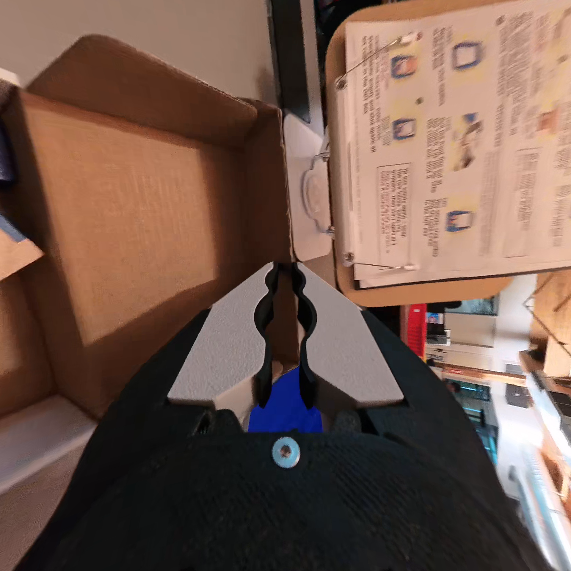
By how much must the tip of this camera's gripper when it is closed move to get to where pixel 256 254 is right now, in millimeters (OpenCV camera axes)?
(-21, -8, 21)

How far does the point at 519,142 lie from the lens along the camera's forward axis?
278 mm

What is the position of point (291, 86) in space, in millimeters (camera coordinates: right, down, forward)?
(9, -312, 376)

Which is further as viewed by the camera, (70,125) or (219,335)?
(70,125)

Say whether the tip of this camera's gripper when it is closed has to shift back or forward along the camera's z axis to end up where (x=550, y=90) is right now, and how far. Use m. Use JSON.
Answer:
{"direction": "forward", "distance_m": 0.114}

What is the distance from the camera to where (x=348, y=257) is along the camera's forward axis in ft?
1.011

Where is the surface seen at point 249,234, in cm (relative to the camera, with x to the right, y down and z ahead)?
(-2.6, -3.7, 17.5)

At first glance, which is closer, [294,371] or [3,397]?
[3,397]

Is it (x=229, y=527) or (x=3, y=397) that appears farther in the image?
(x=3, y=397)

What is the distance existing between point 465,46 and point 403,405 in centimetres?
38.9

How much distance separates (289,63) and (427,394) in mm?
485

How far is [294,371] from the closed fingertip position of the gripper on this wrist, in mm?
251

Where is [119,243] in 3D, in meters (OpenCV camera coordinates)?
(-0.082, -0.021, 0.119)

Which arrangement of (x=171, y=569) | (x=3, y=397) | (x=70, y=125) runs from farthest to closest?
(x=3, y=397) > (x=70, y=125) > (x=171, y=569)

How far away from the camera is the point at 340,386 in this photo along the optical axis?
6.7 centimetres

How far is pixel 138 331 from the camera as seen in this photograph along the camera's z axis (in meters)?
0.127

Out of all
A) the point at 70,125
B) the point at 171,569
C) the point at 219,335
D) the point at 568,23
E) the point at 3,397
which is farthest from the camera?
the point at 568,23

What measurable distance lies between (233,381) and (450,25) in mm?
408

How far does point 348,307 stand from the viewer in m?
0.095

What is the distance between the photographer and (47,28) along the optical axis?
0.457ft

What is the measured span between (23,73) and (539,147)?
1.532 ft

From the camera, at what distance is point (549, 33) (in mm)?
255

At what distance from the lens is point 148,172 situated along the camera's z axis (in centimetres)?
12.7

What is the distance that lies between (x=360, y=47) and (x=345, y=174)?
5.15 inches

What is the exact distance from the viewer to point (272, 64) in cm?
34.0

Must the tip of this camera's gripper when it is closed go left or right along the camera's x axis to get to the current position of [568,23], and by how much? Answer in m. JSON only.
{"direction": "right", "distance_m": 0.299}

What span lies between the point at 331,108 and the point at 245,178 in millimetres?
185
